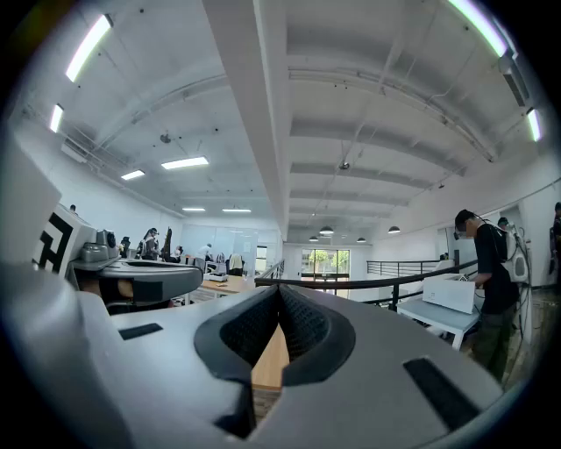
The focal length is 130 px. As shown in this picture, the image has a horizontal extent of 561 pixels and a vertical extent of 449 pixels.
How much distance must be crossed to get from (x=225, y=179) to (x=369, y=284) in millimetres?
4934

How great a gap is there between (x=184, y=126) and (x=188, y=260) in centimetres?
534.7

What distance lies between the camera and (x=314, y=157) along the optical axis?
3.30m

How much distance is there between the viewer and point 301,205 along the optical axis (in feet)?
20.33

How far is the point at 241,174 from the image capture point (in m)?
4.21

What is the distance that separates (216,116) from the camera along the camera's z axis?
209.2cm

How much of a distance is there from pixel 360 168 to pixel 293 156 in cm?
211.3

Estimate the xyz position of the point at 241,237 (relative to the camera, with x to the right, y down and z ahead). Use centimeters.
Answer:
(-184.5, 72.7, 605.9)

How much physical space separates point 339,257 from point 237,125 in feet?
23.73

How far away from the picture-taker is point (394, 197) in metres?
4.73

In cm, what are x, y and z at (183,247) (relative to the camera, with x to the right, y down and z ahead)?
(-491.6, 131.7, 577.3)

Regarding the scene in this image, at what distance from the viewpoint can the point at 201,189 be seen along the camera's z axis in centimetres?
519.0

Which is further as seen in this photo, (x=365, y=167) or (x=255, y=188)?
(x=255, y=188)

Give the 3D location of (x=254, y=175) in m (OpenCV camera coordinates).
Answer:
(-0.868, -1.532, 4.232)

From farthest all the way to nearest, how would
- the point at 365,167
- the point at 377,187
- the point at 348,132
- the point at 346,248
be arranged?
the point at 346,248
the point at 377,187
the point at 365,167
the point at 348,132

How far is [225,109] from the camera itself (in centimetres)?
196.4

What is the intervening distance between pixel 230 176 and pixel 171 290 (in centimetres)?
479.1

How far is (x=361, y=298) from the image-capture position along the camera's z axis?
6128 millimetres

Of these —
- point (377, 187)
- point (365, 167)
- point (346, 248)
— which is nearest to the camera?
point (365, 167)

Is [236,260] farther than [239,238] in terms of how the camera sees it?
No

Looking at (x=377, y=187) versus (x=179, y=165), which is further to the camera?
(x=377, y=187)

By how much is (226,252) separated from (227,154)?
14.095 feet

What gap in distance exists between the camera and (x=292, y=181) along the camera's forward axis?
4.51 m
